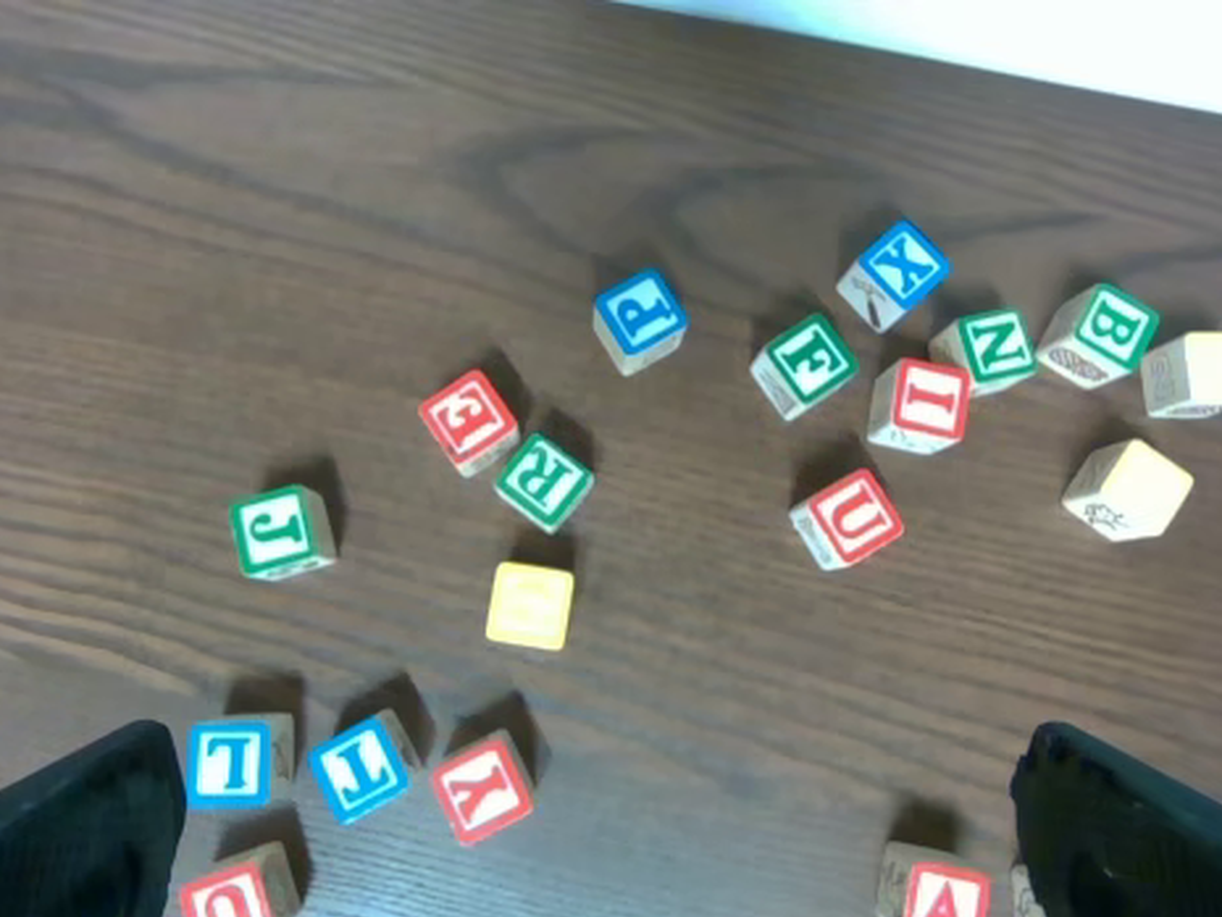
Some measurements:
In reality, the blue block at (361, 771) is 3 cm wide.
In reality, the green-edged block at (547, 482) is 3 cm wide.
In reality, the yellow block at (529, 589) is 3 cm wide.
